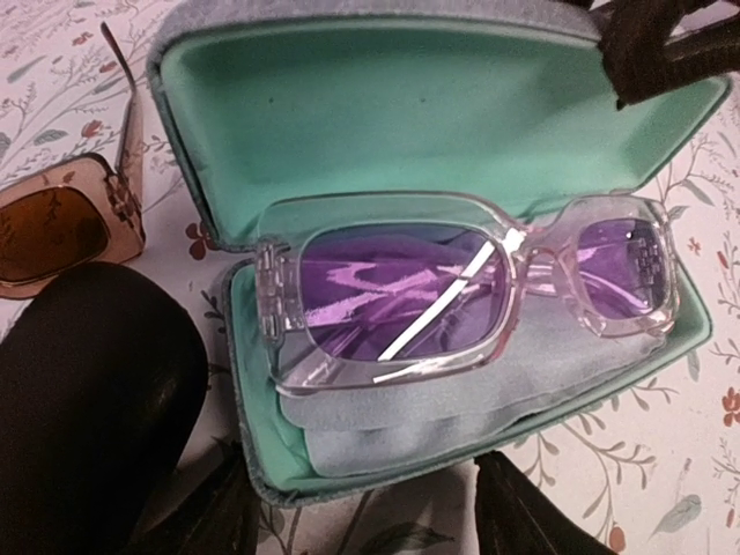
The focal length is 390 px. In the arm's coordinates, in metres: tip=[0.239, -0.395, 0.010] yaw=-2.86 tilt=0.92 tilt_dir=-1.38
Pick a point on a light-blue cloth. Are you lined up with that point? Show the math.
Light-blue cloth: at (361, 430)
Spot straight below the gripper: (367, 471)
Offset right in the picture ≈ -0.002 m
Offset up in the picture ≈ 0.011 m
Picture right, in the arm's axes = (cos(yaw), sin(yaw)) = (cos(-2.86), sin(-2.86)) = (-0.961, -0.278)
Picture up, in the arm's axes = (-sin(yaw), cos(yaw)) = (0.278, -0.961)
Move = offset right * picture right + offset up * picture up = -0.002 * (-0.961, -0.278) + 0.011 * (0.278, -0.961) = (0.005, -0.010) m
Goal = tip + move = (0.239, -0.395) + (0.005, -0.010) = (0.244, -0.405) m
Length of the move = sqrt(0.005^2 + (-0.010)^2) = 0.011 m
Lined up (within 0.02 m)? 0.011 < 0.02, so yes
